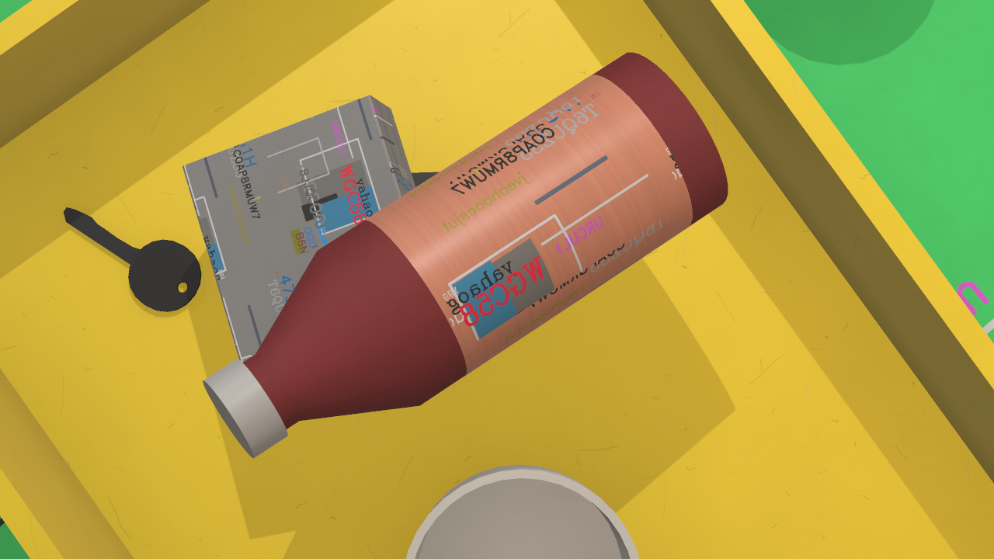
Question: Are the camera and the key near (148, 265) more than 70 cm apart?
Answer: Yes

Question: How far is the bottle near (480, 255) from me, looking through this camera? Report lengths in cm. Reply in plain English.
Answer: In this image, the depth of the bottle near (480, 255) is roughly 74.3 cm.

Question: Estimate depth: the spot at pixel (189, 120). Report lengths in cm. Reply in plain English.
Answer: The distance from the camera to the spot at pixel (189, 120) is 89.3 cm.

Question: Looking at this photo, what's the depth of the spot at pixel (140, 256)? Report lengths in cm. Reply in plain English.
Answer: The image puts the spot at pixel (140, 256) at a depth of 88.6 cm.

Question: Estimate depth: the spot at pixel (142, 169). Report lengths in cm. Reply in plain English.
Answer: The spot at pixel (142, 169) lies at roughly 89.2 cm from the camera.

Question: Camera-to-spot at pixel (665, 255) range? Report lengths in cm. Reply in plain English.
Answer: Looking through the camera, the spot at pixel (665, 255) is about 89.0 cm away.

